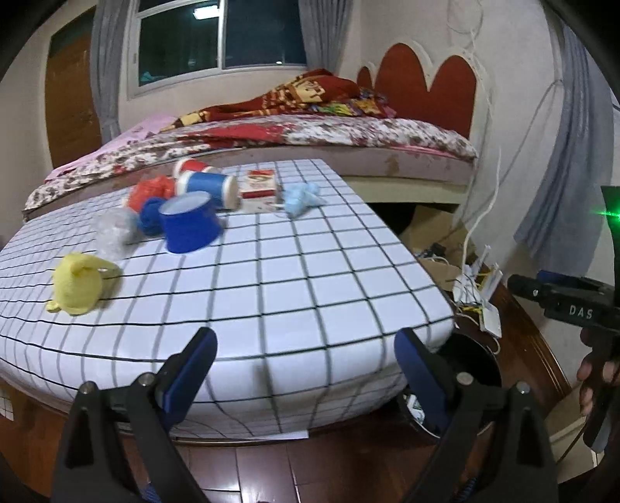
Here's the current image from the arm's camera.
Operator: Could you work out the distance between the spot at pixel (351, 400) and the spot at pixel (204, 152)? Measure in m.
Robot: About 0.67 m.
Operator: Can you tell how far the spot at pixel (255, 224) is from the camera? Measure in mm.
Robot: 310 mm from the camera.
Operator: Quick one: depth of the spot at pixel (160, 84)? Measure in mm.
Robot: It's roughly 1328 mm from the lens.
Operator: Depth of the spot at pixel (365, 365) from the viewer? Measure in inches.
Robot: 7 in or so.
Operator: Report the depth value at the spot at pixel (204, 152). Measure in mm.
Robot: 572 mm.
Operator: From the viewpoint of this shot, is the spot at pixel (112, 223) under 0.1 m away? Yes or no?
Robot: no
